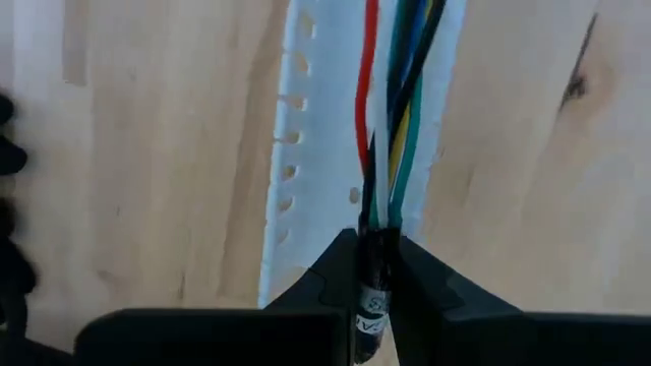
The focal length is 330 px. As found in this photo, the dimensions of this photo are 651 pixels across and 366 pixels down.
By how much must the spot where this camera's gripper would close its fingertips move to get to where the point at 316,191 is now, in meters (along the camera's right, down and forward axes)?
(-0.016, -0.016, 0.052)

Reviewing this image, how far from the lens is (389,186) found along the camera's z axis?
88 mm

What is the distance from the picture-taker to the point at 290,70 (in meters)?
0.148

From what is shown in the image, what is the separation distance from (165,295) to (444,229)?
0.519 ft

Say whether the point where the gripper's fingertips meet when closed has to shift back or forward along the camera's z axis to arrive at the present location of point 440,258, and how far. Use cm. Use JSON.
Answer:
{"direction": "forward", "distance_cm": 4.7}

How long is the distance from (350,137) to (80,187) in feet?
0.500

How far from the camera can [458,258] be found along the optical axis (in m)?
0.155

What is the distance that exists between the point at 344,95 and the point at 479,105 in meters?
0.058

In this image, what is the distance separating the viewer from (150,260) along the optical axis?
0.185 meters

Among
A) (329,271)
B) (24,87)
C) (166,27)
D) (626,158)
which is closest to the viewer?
(329,271)

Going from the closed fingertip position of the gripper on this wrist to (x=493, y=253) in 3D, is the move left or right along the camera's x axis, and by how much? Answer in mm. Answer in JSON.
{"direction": "right", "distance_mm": 66}

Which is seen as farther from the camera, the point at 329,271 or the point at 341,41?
the point at 341,41

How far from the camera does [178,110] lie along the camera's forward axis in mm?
161

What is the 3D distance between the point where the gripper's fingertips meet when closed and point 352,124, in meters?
0.066

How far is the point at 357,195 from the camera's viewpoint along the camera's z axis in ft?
0.535

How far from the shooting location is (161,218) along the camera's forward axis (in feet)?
0.583

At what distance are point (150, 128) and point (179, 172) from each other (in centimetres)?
2.6

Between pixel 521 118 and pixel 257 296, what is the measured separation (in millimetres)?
154

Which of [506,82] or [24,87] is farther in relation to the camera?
[24,87]

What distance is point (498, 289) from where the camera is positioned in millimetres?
155

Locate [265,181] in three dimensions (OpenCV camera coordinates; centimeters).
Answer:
(-3.1, -0.2, 16.2)

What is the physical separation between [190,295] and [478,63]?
0.611ft

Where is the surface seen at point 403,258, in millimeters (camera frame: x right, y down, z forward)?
(18, 17, 78)

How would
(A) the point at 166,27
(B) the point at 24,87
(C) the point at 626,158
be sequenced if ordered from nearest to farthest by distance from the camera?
(C) the point at 626,158
(A) the point at 166,27
(B) the point at 24,87

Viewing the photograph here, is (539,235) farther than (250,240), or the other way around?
(250,240)

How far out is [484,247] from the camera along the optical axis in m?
0.151

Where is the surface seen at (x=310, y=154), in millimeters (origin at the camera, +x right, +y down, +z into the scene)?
(-8, -15, 157)
